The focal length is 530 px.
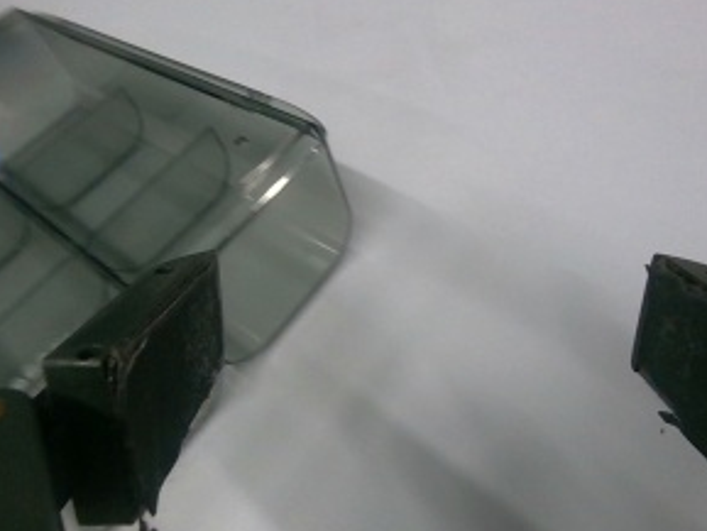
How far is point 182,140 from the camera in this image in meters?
0.21

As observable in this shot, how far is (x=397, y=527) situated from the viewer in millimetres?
126

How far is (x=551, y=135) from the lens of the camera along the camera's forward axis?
184 mm

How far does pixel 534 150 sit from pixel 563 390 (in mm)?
87

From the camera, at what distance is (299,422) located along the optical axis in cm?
14.7

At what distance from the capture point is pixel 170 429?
7.7 cm

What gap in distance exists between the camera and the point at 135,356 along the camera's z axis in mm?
67

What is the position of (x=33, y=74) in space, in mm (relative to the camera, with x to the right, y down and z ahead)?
(-143, -85, 242)

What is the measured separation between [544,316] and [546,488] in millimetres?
45

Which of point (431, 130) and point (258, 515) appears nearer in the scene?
point (258, 515)

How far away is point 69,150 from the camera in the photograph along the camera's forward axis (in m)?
0.24

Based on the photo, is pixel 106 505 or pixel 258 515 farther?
pixel 258 515

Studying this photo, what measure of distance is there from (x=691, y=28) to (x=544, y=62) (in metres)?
0.06

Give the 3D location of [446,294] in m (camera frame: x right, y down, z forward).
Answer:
(0.028, 0.009, 0.158)

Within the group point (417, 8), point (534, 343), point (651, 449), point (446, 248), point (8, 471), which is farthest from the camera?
point (417, 8)

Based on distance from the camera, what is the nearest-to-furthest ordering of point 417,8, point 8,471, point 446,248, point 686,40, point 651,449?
point 8,471 → point 651,449 → point 446,248 → point 686,40 → point 417,8

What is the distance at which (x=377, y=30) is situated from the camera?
245 millimetres

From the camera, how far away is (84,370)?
0.207 ft

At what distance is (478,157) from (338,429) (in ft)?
0.34

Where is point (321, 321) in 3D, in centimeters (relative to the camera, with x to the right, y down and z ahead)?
(-0.9, 1.7, 16.3)

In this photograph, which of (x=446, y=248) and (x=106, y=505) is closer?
(x=106, y=505)

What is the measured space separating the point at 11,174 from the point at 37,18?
0.226ft

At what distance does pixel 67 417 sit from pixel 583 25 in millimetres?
229
